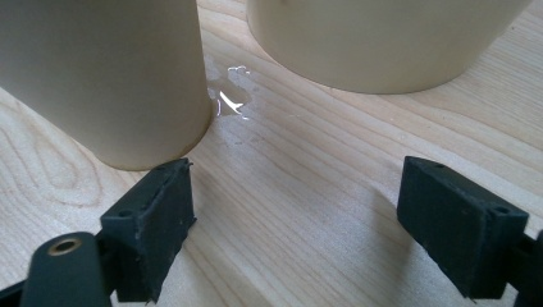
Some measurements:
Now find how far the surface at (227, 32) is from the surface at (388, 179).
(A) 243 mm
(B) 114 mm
B

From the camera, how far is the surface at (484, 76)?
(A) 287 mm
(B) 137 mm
B

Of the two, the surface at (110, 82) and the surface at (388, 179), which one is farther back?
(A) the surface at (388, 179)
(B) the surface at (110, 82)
A

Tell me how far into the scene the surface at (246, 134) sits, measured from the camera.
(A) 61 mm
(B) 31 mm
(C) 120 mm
C

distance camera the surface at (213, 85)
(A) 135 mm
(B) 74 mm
A

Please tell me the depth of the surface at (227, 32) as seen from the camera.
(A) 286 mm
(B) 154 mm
B

